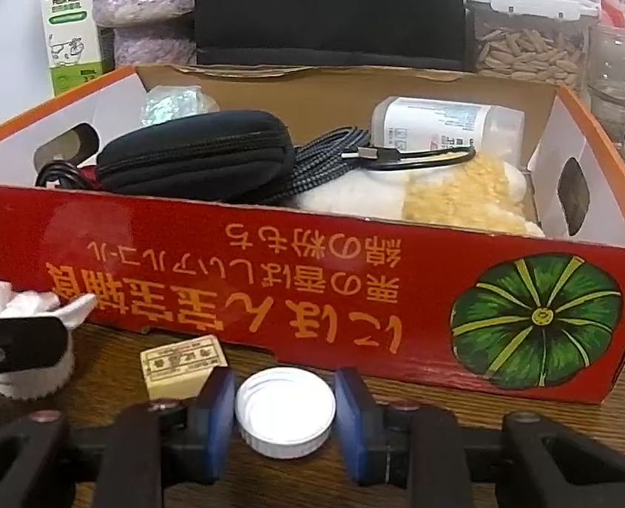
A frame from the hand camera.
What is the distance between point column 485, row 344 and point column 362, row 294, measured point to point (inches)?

2 in

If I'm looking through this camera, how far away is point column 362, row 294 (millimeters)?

187 mm

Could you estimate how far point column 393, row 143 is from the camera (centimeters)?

30 cm

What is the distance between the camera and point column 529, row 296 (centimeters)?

17 cm

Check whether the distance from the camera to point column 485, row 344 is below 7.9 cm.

Nope

